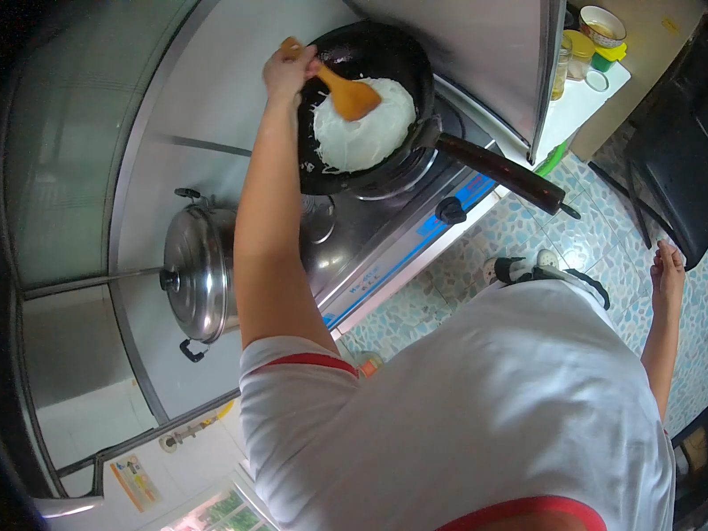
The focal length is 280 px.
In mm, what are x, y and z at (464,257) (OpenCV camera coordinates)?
(532, -44, 1252)

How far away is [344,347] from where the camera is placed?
1.601m

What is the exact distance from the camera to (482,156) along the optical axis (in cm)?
26.6

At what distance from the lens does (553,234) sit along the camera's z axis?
979 mm

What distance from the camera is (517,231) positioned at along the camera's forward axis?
1068 millimetres

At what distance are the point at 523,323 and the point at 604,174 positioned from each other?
3.921 ft

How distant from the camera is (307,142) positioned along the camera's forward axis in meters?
0.494

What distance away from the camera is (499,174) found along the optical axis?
25.6 cm

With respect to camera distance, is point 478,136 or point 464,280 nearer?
point 478,136

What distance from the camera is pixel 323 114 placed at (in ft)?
1.582

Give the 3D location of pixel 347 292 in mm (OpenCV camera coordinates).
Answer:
(-14, 57, 574)

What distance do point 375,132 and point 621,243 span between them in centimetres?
119.6

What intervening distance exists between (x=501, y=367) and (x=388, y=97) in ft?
1.446

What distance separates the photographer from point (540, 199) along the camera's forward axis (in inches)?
9.11

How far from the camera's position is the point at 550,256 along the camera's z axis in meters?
0.978

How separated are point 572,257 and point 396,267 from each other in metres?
0.963

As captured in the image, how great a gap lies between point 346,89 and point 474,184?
0.886ft

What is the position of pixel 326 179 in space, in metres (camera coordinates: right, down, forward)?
(-0.053, -0.156, 0.482)

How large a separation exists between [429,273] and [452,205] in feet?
3.061
